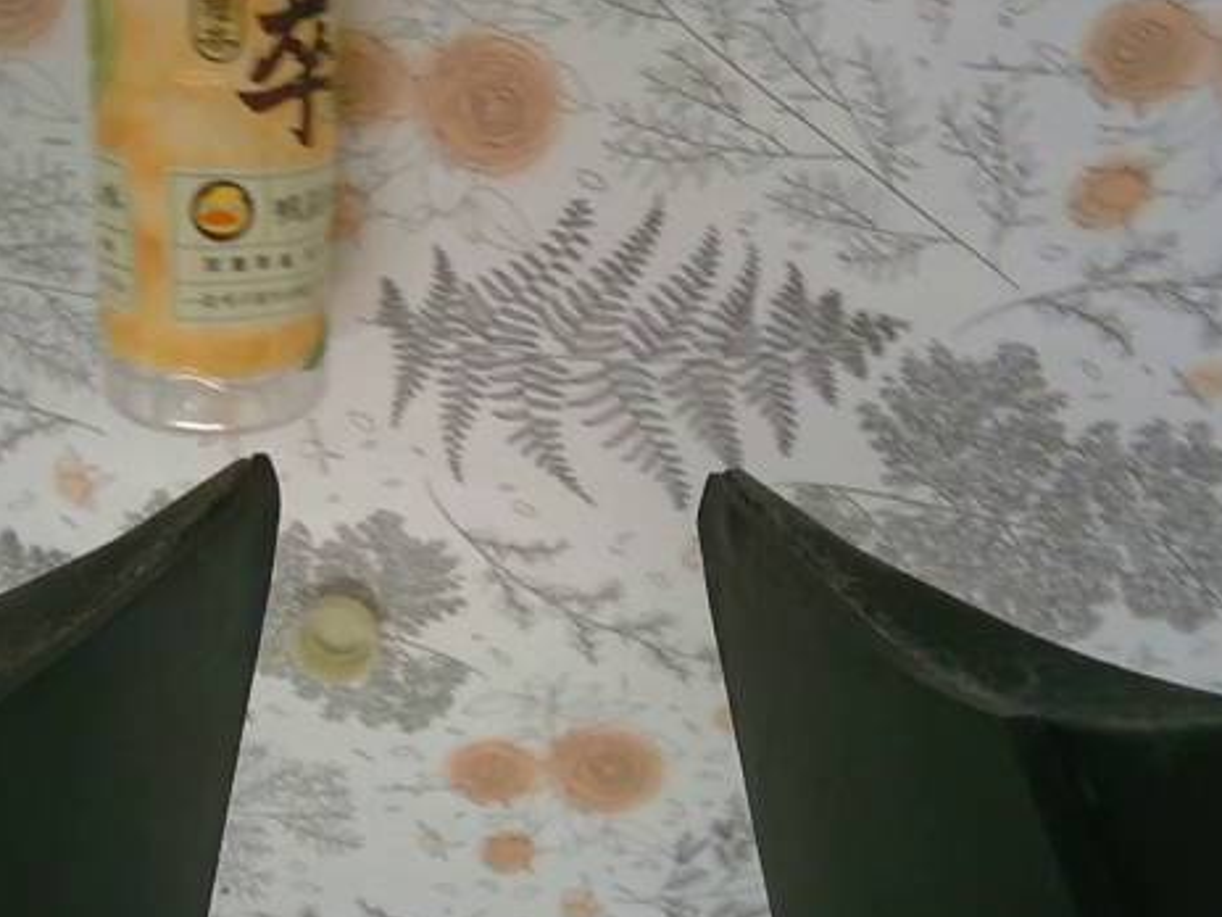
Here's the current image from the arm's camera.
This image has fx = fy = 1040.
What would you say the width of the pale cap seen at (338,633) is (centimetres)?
Roughly 2.9 cm.
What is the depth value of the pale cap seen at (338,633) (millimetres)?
Close to 364 mm.
